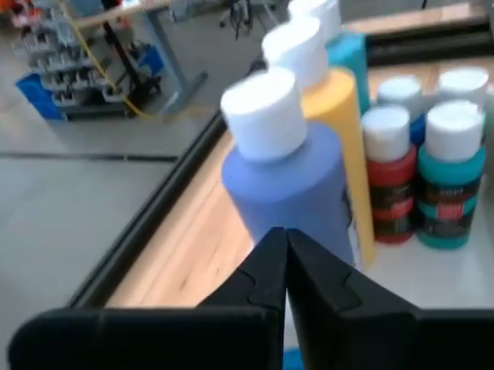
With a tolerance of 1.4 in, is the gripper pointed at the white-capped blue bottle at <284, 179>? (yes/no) yes
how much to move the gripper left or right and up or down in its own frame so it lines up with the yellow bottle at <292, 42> 0.2 in right, 2.6 in up
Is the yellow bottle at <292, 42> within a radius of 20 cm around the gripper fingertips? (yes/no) yes
